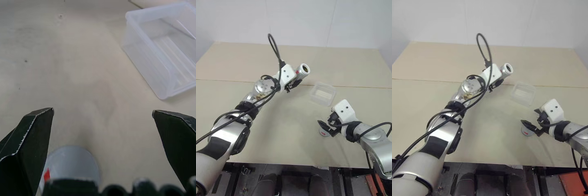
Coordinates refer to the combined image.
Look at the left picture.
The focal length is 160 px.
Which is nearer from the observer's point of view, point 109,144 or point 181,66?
point 109,144

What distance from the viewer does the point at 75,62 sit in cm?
19.8

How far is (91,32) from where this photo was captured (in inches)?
9.05

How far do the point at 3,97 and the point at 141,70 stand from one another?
16.3 cm

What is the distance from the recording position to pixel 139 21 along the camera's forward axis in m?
0.20

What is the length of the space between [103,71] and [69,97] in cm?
5.6

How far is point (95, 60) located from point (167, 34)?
13.1 centimetres

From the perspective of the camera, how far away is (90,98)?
0.18 metres

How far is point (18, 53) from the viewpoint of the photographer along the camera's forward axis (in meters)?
0.19

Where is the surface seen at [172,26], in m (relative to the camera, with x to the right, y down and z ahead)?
(0.114, -0.110, 0.250)

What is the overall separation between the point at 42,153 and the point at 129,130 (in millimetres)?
107

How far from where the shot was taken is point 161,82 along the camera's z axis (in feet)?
0.62

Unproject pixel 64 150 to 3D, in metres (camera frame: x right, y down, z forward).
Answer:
(-0.031, 0.048, 0.146)

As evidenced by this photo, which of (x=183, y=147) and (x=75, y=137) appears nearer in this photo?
(x=183, y=147)

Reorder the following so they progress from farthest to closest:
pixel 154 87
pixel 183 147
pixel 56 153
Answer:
1. pixel 154 87
2. pixel 56 153
3. pixel 183 147

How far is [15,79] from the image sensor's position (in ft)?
0.56

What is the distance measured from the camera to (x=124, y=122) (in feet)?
0.56
